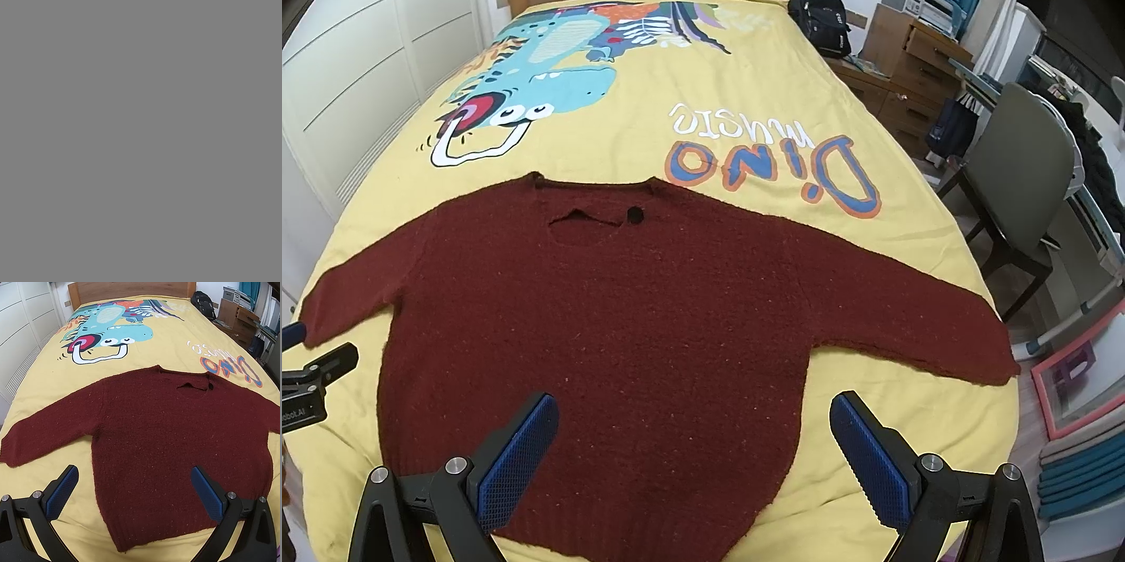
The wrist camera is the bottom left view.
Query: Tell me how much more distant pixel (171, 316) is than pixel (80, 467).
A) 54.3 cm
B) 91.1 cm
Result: A
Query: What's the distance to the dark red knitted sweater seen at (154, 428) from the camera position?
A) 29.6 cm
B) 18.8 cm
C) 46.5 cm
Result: A
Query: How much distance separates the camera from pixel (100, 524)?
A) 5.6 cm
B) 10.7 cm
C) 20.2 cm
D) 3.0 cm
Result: C
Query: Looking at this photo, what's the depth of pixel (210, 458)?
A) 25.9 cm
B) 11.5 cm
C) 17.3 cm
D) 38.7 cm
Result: A
